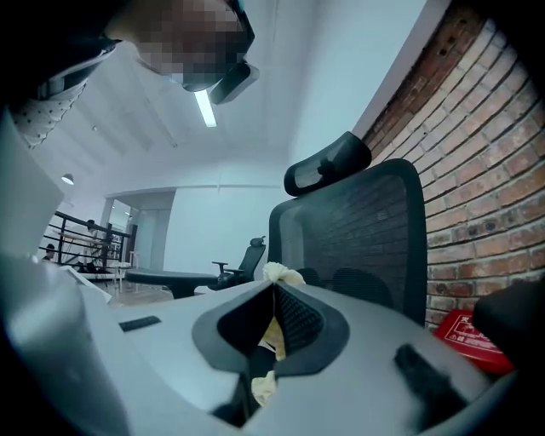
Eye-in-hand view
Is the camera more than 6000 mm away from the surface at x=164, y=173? no
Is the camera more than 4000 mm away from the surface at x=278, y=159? no
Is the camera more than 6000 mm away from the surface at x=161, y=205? no
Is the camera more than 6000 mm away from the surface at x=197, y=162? no
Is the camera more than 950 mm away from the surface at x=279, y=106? yes
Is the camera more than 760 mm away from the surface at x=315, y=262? no
